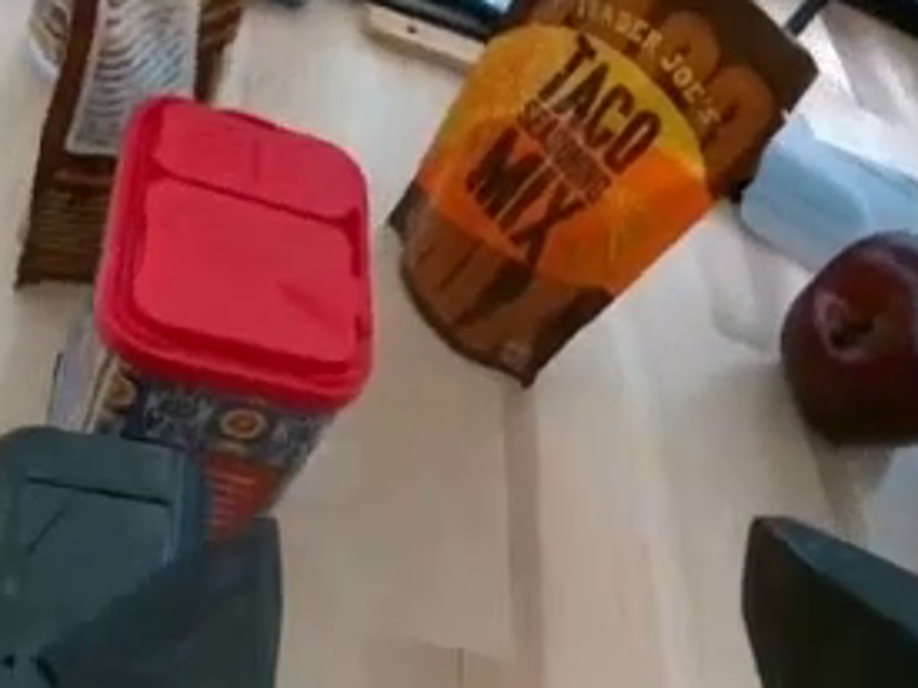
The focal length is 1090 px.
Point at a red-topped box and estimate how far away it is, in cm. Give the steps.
Position in the image: (218, 355)
Edge pixels: (97, 284), (367, 360)
Span in pixels = √((367 - 97)² + (360 - 284)²) = 280 px
Physical span ≈ 4.7 cm
Depth = focal length · physical span / span in pixels = 1090 · 4.7 / 280 = 18.3 cm
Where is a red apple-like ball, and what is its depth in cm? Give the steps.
Position in the image: (892, 338)
Edge pixels: (896, 235), (896, 442)
Span in pixels = 442 - 235 = 207 px
Physical span ≈ 6.6 cm
Depth = focal length · physical span / span in pixels = 1090 · 6.6 / 207 = 34.8 cm
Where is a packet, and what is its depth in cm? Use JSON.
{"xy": [639, 78], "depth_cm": 26.7}
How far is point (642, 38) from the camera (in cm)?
26.3
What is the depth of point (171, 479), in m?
0.158
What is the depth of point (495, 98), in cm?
29.3
